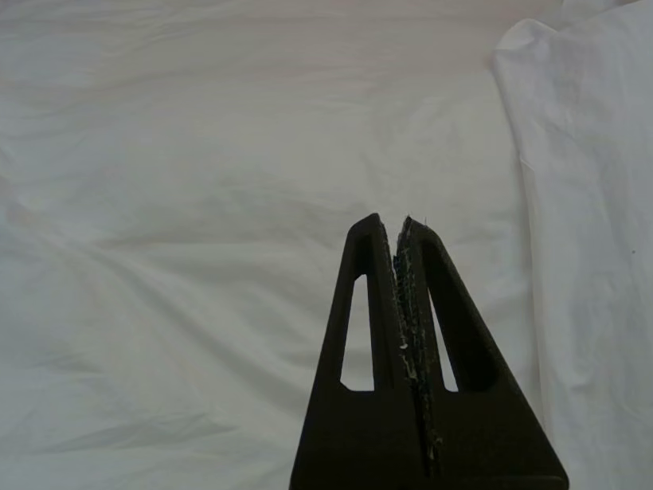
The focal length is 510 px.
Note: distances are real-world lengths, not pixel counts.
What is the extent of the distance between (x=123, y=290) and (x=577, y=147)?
1.297 ft

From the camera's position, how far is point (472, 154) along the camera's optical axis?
442 mm

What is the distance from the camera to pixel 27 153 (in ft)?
1.51

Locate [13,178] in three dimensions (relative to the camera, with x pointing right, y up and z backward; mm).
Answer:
(-264, 55, -448)

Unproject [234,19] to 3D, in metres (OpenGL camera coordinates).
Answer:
(-0.143, 0.351, -0.816)

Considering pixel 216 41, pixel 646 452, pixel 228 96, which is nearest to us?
pixel 646 452

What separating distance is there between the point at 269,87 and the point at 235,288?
0.22 meters

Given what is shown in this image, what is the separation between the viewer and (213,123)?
47.6cm

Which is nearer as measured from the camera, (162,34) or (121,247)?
(121,247)

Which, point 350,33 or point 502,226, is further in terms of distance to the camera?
point 350,33

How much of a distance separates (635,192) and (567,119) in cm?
8.6

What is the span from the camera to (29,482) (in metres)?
0.47

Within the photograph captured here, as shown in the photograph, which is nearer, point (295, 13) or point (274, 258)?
point (274, 258)

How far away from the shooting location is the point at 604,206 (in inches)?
15.48

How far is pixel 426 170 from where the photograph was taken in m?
0.44

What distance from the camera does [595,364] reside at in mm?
382

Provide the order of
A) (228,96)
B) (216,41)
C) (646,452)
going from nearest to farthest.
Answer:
(646,452) < (228,96) < (216,41)

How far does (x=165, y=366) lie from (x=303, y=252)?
0.15 meters

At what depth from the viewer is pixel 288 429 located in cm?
46.3

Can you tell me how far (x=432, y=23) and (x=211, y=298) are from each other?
21.81 inches

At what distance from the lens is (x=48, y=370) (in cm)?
44.1

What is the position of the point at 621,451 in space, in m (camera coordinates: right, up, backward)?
(0.234, -0.164, -0.389)

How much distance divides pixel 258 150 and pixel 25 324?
23.9 cm
